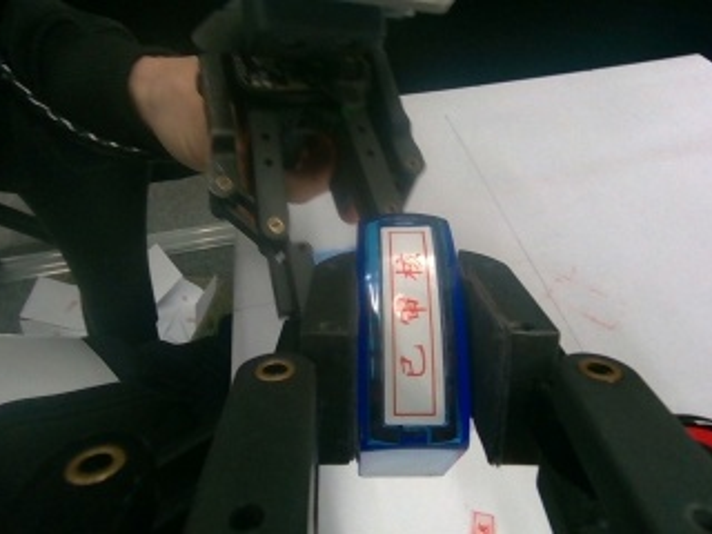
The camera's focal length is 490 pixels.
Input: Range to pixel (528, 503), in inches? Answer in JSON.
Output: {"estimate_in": 8.6}
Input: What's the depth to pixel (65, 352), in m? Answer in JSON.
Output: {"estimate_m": 0.345}
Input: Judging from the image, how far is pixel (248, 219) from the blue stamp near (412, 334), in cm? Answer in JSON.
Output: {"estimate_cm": 10.3}
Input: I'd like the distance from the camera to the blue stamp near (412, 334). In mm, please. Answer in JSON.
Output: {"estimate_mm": 85}
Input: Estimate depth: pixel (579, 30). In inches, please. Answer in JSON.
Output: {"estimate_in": 25.7}
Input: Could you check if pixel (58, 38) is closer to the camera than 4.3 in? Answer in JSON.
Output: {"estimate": false}
